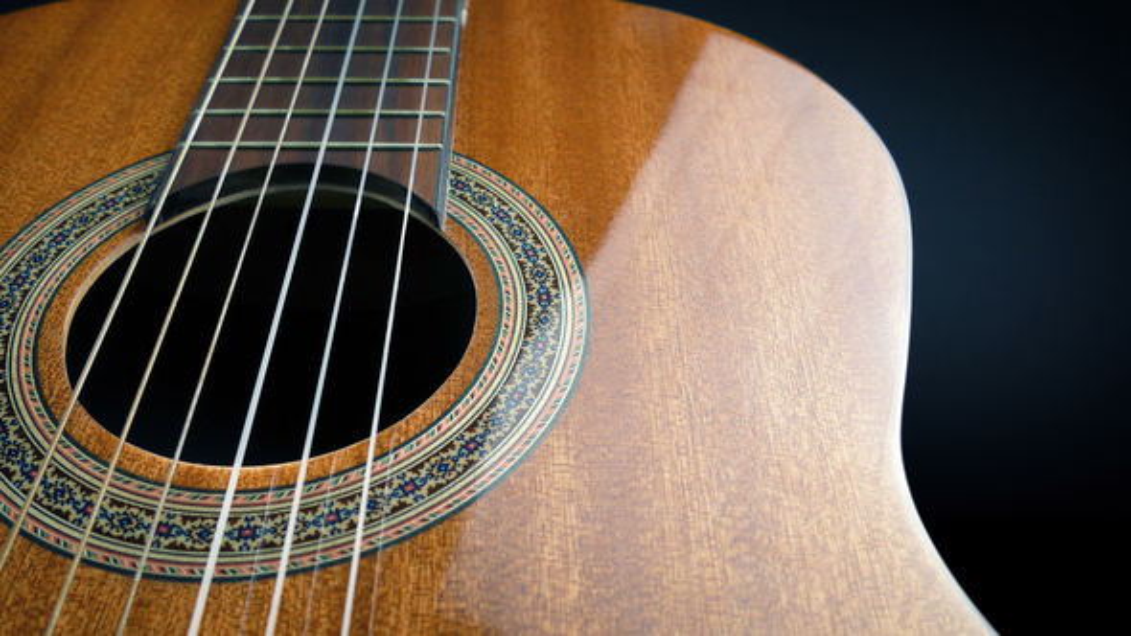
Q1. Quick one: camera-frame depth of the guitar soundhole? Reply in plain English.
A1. The guitar soundhole appears at a camera distance of 28.6cm.

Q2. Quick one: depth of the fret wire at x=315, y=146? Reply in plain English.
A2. The fret wire at x=315, y=146 appears at a camera distance of 27.8cm.

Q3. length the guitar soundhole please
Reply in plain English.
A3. Based on the photo, the length of the guitar soundhole is estimated at 9.0cm.

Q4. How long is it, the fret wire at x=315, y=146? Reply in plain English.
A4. The span of the fret wire at x=315, y=146 along its longest direction is 5.4cm.

